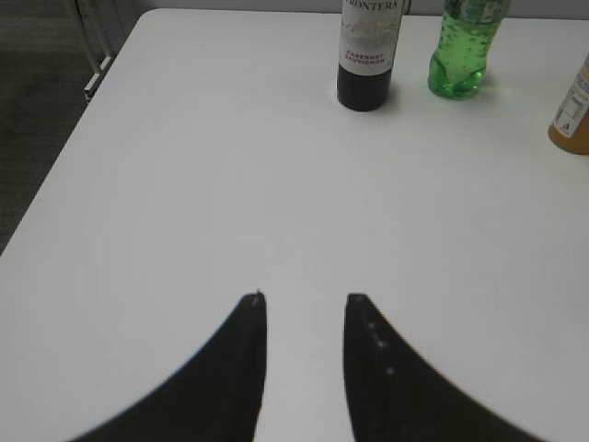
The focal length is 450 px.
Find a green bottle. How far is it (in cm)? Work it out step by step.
Pixel: (462, 51)
Endpoints: (439, 40), (488, 52)
Apparent size = √((488 - 439)² + (52 - 40)²) = 50 px
Real size ≈ 5.7 cm
Distance from the camera = focal length × real size / apparent size = 450 × 5.7 / 50 = 51.3 cm
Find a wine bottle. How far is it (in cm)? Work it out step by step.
Pixel: (368, 55)
Endpoints: (339, 52), (394, 57)
Apparent size = √((394 - 339)² + (57 - 52)²) = 55 px
Real size ≈ 6.2 cm
Distance from the camera = focal length × real size / apparent size = 450 × 6.2 / 55 = 50.7 cm
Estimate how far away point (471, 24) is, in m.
0.496
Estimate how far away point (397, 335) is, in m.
0.095
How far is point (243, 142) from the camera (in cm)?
51.9
